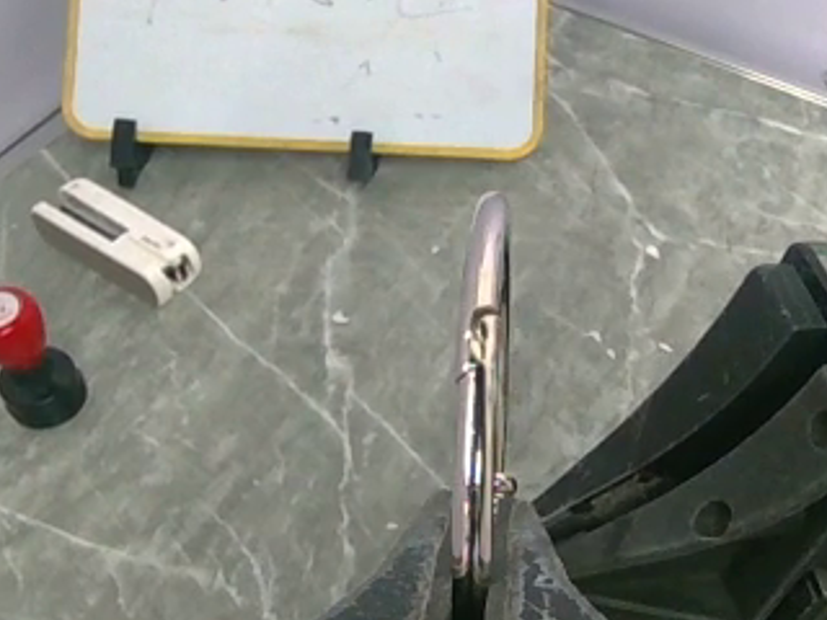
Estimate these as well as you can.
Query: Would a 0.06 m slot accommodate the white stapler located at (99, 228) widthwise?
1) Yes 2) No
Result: 1
